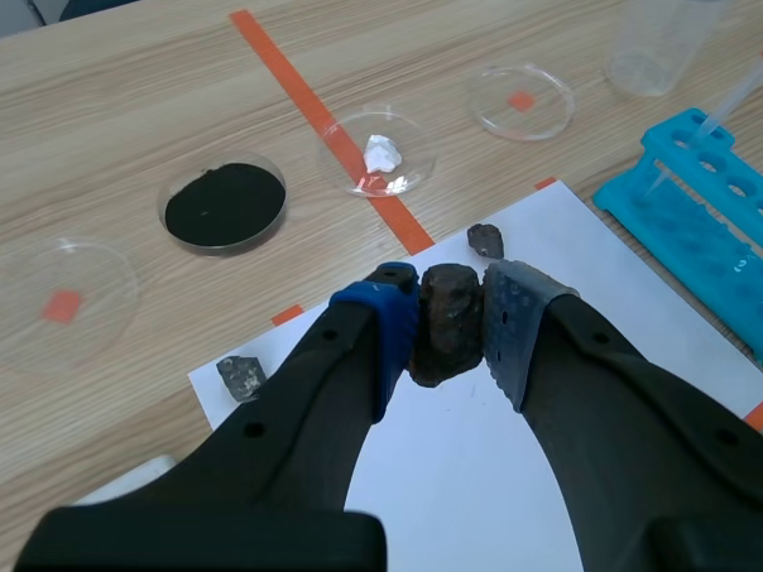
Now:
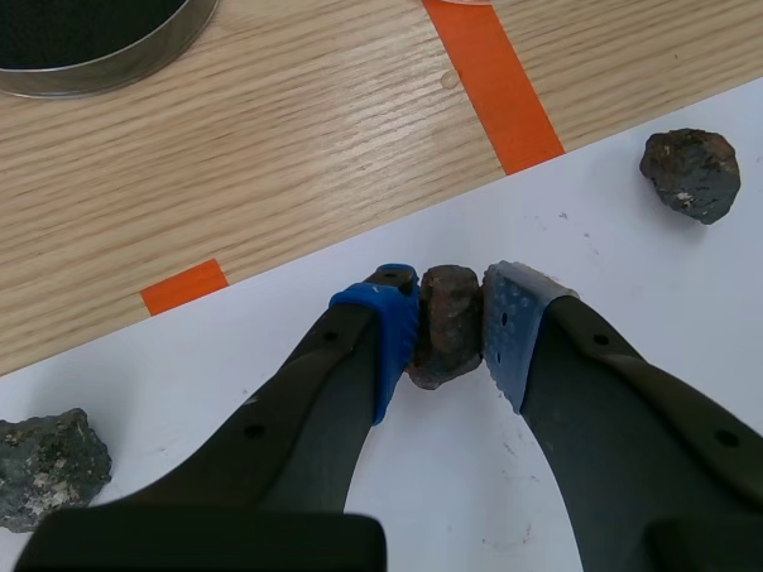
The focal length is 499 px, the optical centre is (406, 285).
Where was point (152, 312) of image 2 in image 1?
[275, 325]
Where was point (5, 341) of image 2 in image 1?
[222, 342]
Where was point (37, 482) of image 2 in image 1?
[250, 372]
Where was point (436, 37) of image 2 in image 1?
[374, 211]
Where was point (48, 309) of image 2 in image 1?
[237, 329]
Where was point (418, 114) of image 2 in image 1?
[371, 239]
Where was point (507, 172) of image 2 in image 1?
[410, 254]
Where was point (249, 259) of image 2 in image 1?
[311, 301]
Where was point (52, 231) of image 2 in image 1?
[234, 302]
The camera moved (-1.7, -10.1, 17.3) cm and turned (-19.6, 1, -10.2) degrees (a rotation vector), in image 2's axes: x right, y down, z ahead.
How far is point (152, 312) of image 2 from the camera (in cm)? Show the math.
Match in image 1: (275, 325)
Lens distortion: small
Without the rotation = (275, 325) rotated by (19.6, -1, 10.2) degrees = (271, 125)
Disparity in y = 125 - 312 = -187 px
Pixels from centre = 125 - 285 = -160 px
Depth = (focal length · move down - pixels from centre · move ahead) / disparity = (499 · (-10.1) - (-160) · 17.3) / (-187) = (-5039.9 - (-2768)) / (-187) = -2271.9 / (-187) = 12.1 cm
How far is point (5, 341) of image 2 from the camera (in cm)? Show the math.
Match in image 1: (222, 342)
Lens distortion: small
Without the rotation = (222, 342) rotated by (19.6, -1, 10.2) degrees = (214, 133)
Disparity in x = 214 - 5 = 209 px
Pixels from centre = 214 - 406 = -192 px
Depth = (focal length · move right - pixels from centre · move ahead) / disparity = (499 · (-1.7) - (-192) · 17.3) / 209 = (-848.3 - (-3321.6)) / 209 = 2473.3 / 209 = 11.8 cm
